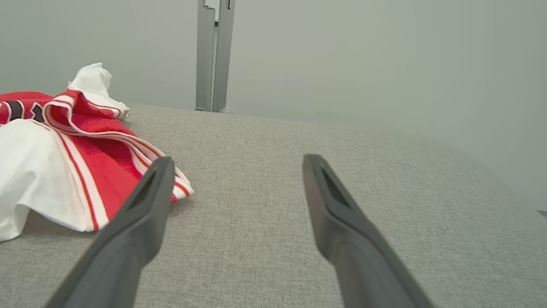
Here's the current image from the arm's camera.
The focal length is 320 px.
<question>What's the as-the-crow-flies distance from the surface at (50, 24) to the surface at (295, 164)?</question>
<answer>66.4cm.</answer>
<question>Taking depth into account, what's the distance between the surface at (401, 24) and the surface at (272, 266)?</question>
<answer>62.7cm.</answer>
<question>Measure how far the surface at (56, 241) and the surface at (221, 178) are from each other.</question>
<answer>15.5cm.</answer>
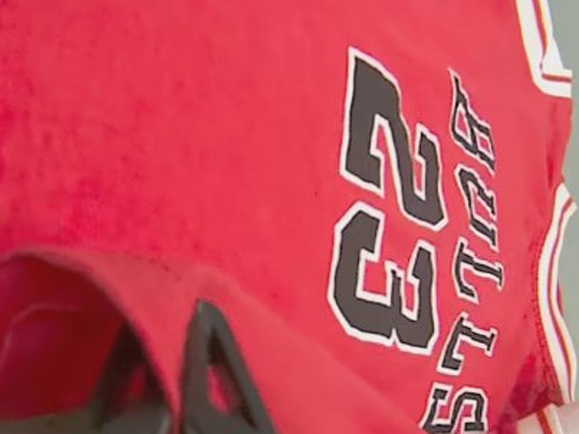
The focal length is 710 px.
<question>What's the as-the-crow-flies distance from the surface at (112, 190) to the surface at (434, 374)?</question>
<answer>17.9cm.</answer>
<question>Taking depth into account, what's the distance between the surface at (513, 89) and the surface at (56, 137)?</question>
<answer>31.1cm.</answer>
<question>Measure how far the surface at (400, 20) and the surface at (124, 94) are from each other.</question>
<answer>15.5cm.</answer>
